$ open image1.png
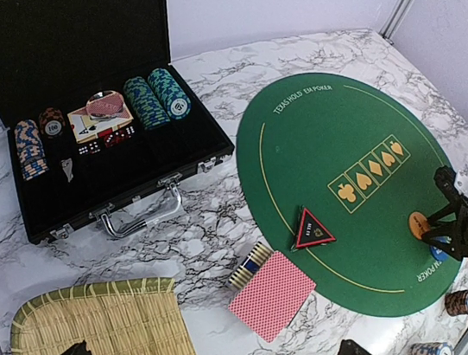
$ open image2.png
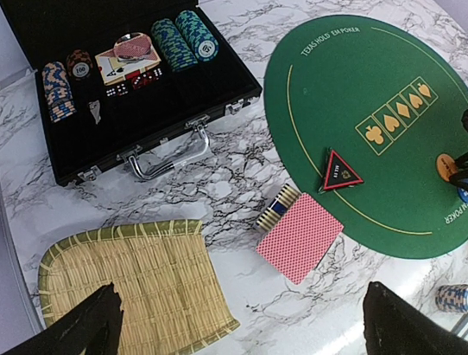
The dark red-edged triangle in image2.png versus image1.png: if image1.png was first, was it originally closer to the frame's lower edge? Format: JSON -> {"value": "yes"}
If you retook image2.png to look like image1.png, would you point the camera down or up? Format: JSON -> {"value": "up"}
